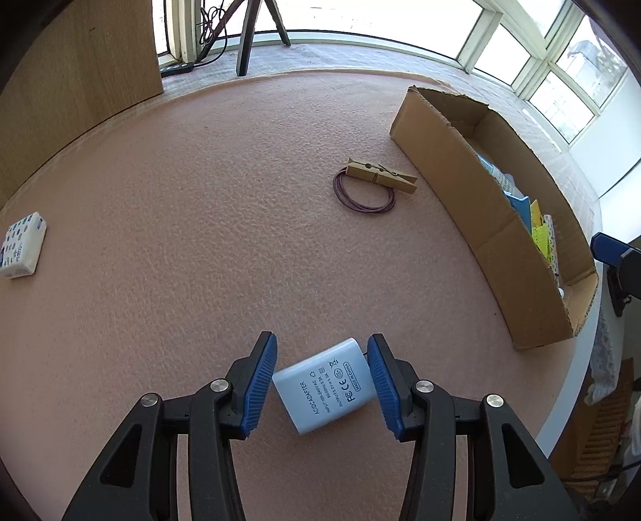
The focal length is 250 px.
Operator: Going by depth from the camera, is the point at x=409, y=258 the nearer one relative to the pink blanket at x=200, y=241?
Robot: No.
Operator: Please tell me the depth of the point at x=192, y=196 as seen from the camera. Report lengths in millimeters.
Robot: 160
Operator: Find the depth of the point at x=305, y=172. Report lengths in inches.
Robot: 7.3
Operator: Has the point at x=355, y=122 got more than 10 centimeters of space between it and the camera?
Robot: Yes.
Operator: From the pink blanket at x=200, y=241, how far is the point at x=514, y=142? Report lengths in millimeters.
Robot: 370
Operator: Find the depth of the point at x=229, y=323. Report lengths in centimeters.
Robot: 13.3
